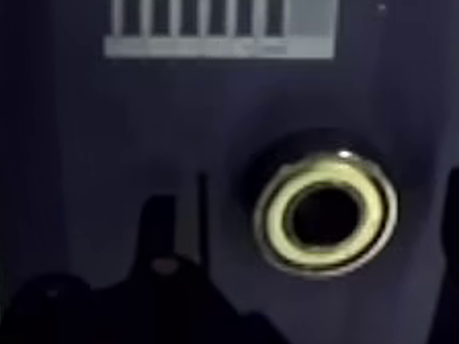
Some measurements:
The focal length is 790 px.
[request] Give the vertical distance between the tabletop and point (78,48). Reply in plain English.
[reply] Point (78,48) is 0.0 inches above the tabletop.
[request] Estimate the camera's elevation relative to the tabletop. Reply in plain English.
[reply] The lens's height over the tabletop is 6.3 inches.
